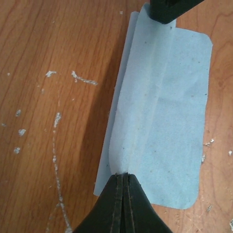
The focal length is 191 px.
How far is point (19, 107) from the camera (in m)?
0.131
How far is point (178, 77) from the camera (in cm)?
14.3
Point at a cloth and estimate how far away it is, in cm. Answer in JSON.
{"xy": [175, 111], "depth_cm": 13.8}
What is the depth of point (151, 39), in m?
0.142
